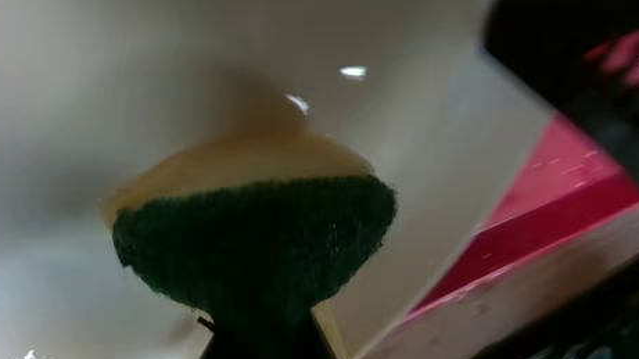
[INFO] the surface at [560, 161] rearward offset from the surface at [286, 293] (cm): 11.6
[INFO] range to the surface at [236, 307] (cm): 7.4
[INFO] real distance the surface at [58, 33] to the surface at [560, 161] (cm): 19.2
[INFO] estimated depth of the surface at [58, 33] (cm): 5.7
